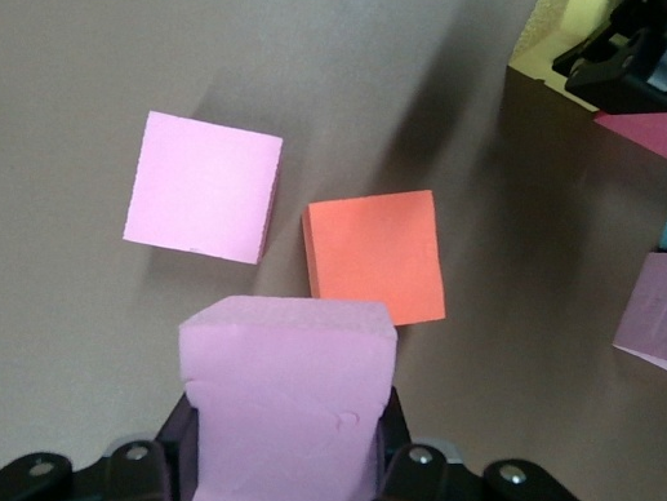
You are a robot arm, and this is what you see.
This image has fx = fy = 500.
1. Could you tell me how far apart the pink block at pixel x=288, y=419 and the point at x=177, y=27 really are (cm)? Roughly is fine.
24 cm
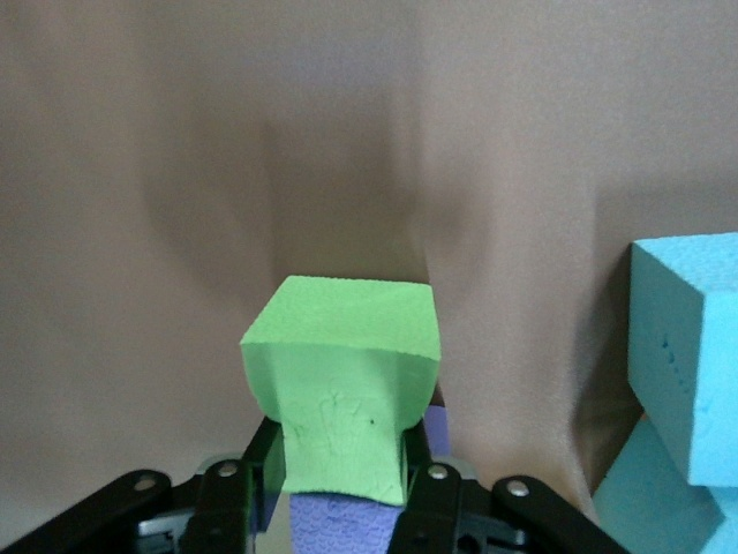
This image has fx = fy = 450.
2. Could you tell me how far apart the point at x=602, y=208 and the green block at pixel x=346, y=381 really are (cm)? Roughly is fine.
11 cm
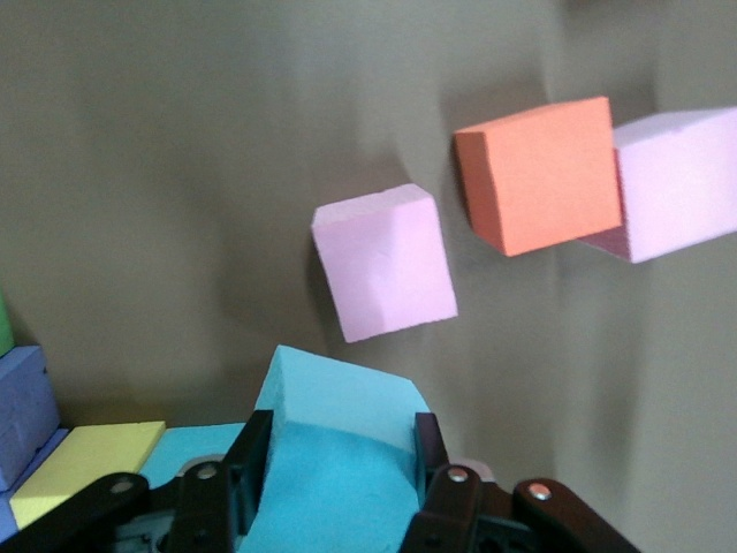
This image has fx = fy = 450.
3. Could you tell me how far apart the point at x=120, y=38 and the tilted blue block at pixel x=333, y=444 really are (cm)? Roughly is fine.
24 cm
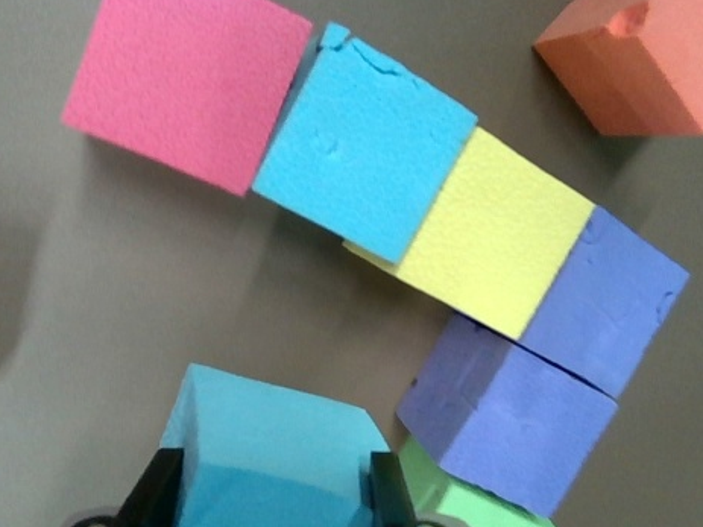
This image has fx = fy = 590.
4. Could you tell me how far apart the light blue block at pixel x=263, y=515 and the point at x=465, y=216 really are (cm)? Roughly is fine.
13 cm
